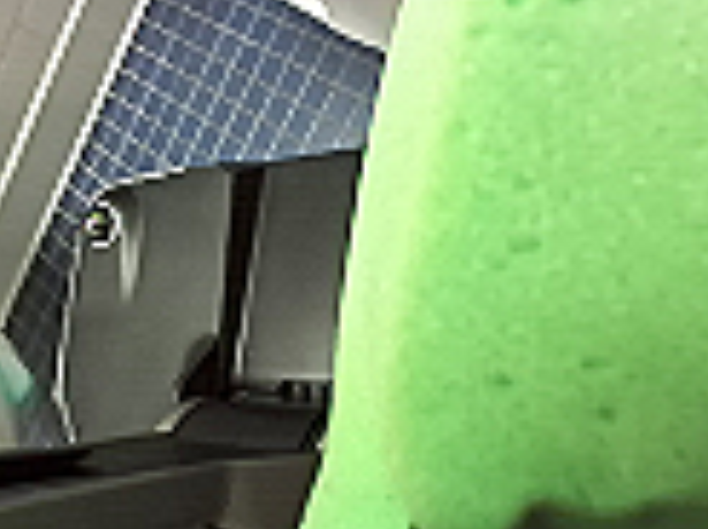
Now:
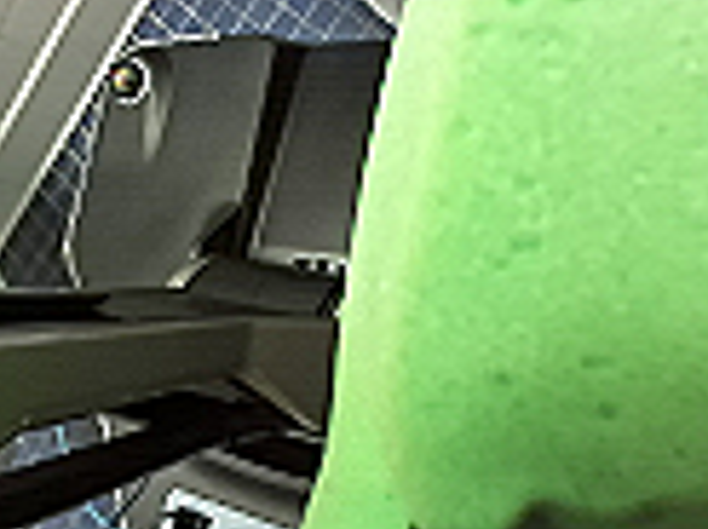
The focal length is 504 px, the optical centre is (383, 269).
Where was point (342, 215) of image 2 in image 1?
[322, 336]
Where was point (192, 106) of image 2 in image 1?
[162, 242]
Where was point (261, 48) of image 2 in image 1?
[221, 179]
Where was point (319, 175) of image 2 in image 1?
[292, 294]
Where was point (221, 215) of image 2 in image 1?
[200, 350]
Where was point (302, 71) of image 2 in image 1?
[262, 191]
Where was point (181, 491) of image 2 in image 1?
out of view
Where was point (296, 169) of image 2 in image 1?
[269, 290]
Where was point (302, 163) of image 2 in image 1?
[274, 283]
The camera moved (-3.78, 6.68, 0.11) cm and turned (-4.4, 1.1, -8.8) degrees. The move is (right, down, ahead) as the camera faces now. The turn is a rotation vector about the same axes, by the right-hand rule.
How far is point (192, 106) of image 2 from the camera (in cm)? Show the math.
Match in image 1: (162, 242)
Lens distortion: small
Corrected for the turn = (162, 242) rotated by (4.4, -1.1, 8.8) degrees = (158, 168)
Parallax in y = 168 - 106 = 62 px
Pixels from centre = 168 - 269 = -101 px
Depth = (focal length · move down - pixels from centre · move ahead) / parallax = (504 · 6.68 - (-101) · 0.11) / 62 = (3366.72 - (-11.11)) / 62 = 3377.83 / 62 = 54.5 cm
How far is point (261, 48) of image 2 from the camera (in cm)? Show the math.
Match in image 1: (221, 179)
Lens distortion: small
Corrected for the turn = (221, 179) rotated by (4.4, -1.1, 8.8) degrees = (226, 113)
Parallax in y = 113 - 48 = 65 px
Pixels from centre = 113 - 269 = -156 px
Depth = (focal length · move down - pixels from centre · move ahead) / parallax = (504 · 6.68 - (-156) · 0.11) / 65 = (3366.72 - (-17.16)) / 65 = 3383.88 / 65 = 52.1 cm
